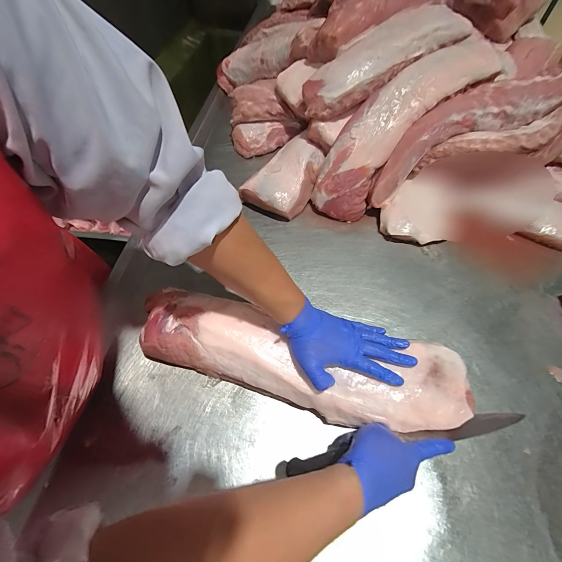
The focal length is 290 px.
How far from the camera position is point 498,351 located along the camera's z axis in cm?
49.4

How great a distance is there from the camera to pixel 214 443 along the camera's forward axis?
16.07 inches

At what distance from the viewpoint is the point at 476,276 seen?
0.576 m

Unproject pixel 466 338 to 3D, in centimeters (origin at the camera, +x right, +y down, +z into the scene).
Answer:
(32.4, 10.1, 50.5)

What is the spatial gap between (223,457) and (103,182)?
1.214 feet

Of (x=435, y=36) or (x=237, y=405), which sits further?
(x=435, y=36)

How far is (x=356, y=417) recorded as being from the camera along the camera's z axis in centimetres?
39.2

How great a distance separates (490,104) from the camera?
57.1 centimetres

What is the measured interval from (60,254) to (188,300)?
0.651 ft

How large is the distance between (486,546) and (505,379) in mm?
232

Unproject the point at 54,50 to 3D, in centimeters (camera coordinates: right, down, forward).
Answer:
(-15.0, -15.3, 19.0)

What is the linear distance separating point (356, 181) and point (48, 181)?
527mm

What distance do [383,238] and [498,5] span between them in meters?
0.643

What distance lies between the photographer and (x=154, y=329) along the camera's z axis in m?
0.428

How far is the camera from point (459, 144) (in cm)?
56.6

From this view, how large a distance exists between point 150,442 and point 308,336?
10.59 inches

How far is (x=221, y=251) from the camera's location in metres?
0.317

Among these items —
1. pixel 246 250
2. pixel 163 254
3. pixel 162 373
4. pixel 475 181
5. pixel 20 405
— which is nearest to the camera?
pixel 20 405

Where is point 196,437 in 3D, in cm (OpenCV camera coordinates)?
(-12.1, 22.3, 41.1)

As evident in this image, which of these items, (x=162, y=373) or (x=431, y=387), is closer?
(x=431, y=387)

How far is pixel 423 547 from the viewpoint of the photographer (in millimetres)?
351

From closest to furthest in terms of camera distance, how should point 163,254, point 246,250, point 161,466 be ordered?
point 163,254 → point 246,250 → point 161,466

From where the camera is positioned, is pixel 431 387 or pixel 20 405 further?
pixel 431 387
